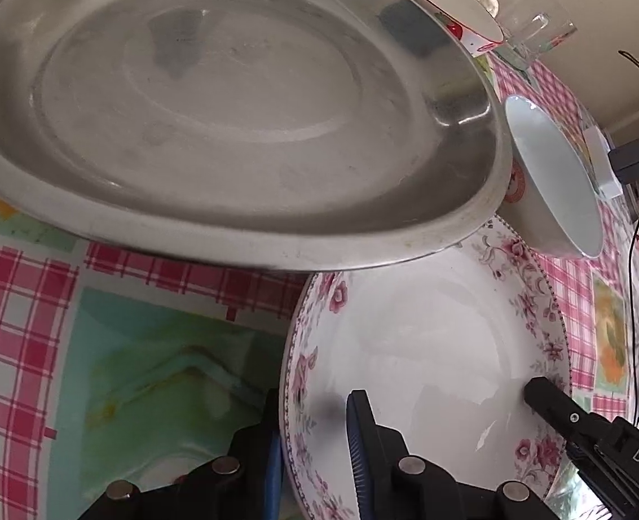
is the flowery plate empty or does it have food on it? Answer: the flowery plate is empty.
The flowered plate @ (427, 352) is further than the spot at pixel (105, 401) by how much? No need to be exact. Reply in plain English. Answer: Subtracting the depth of the spot at pixel (105, 401) from that of the flowered plate @ (427, 352) gives 52 mm.
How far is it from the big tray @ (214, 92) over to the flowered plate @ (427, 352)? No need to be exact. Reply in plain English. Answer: The vector from the big tray @ (214, 92) to the flowered plate @ (427, 352) has a length of 142 mm.
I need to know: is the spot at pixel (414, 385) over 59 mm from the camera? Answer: Yes.
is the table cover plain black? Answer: no, it's pink checked with pictures on it.
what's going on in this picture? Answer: a black gripper is reaching over a table with a patterned pink checked cover, where there's a shiny metal dish, a floral plate, a pale bowl and some glassware.
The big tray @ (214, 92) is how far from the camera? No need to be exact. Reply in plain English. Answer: The big tray @ (214, 92) is at a depth of 120 mm.
